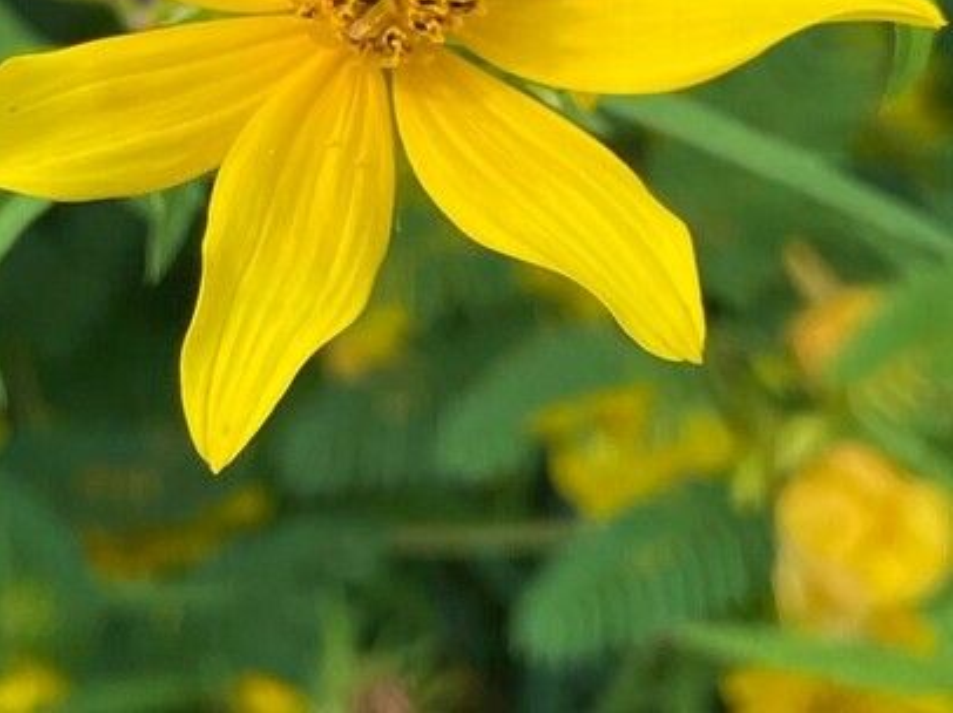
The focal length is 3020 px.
Of the spot at pixel column 245, row 404 and the spot at pixel column 911, row 413, the camera is closer to the spot at pixel column 245, row 404.
The distance from the camera to the yellow petal at column 681, row 22 is 144mm.
By my estimate, the spot at pixel column 233, row 165 is 143mm from the camera.
